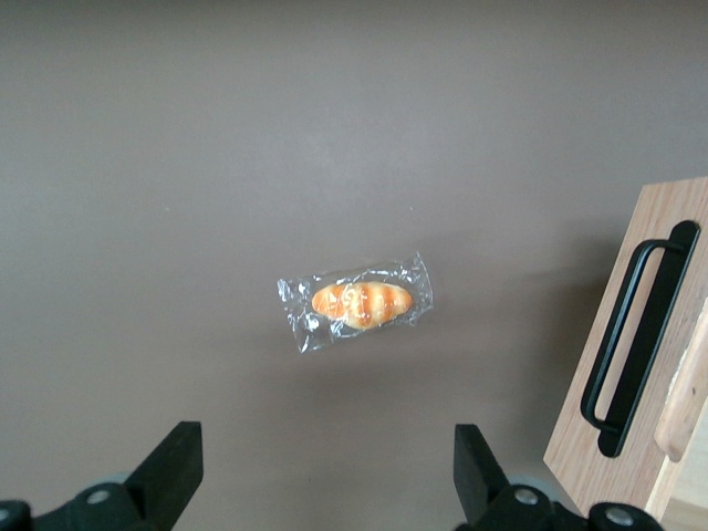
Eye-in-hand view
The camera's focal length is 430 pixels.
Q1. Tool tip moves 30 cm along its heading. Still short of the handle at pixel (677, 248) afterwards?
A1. no

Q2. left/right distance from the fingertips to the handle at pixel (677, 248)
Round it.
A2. right 26 cm

